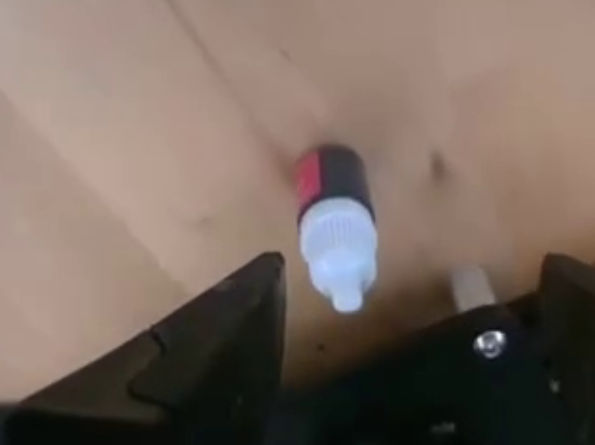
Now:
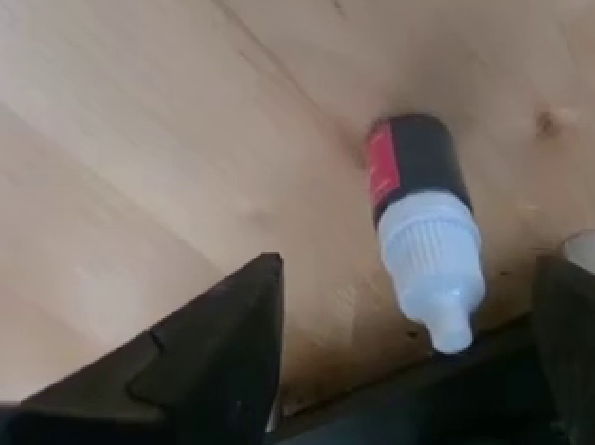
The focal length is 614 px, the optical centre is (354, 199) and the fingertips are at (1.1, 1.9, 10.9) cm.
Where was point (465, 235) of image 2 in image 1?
[367, 237]
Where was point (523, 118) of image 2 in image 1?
[421, 160]
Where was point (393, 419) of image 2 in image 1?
[297, 420]
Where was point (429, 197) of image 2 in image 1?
[343, 203]
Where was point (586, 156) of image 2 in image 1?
[467, 198]
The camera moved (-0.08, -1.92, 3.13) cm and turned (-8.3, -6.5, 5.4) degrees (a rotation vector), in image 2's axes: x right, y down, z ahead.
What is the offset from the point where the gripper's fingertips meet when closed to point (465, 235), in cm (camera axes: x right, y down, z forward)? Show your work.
Match in image 1: (367, 237)
Lens distortion: small
With the camera's turn undone = (367, 237) rotated by (8.3, 6.5, -5.4) degrees = (437, 143)
Shift in y = 143 - 235 = -92 px
Pixels from centre = 143 - 199 = -56 px
Depth = (focal length * move down - pixels from centre * move ahead) / shift = (614 * (-1.92) - (-56) * 3.13) / (-92) = (-1178.88 - (-175.28)) / (-92) = -1003.6 / (-92) = 10.9 cm
Right of the camera = (x - centre x) * depth / focal length = (465 - 354) * 10.9 / 614 = 2.0 cm
Down from the camera = (y - centre y) * depth / focal length = (235 - 199) * 10.9 / 614 = 0.6 cm
Offset = (right, down, depth) - fingertips = (2.0, 0.6, 10.9) - (1.1, 1.9, 10.9) = (0.9, -1.3, 0.0) cm
Between the fingers? maybe
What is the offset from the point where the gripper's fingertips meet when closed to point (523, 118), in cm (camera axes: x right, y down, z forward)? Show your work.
Match in image 1: (421, 160)
Lens distortion: small
With the camera's turn undone = (421, 160) rotated by (8.3, 6.5, -5.4) degrees = (486, 58)
Shift in y = 58 - 118 = -60 px
Pixels from centre = 58 - 199 = -141 px
Depth = (focal length * move down - pixels from centre * move ahead) / shift = (614 * (-1.92) - (-141) * 3.13) / (-60) = (-1178.88 - (-441.33)) / (-60) = -737.55 / (-60) = 12.3 cm
Right of the camera = (x - centre x) * depth / focal length = (523 - 354) * 12.3 / 614 = 3.4 cm
Down from the camera = (y - centre y) * depth / focal length = (118 - 199) * 12.3 / 614 = -1.6 cm
Offset = (right, down, depth) - fingertips = (3.4, -1.6, 12.3) - (1.1, 1.9, 10.9) = (2.3, -3.5, 1.4) cm
Between the fingers? no
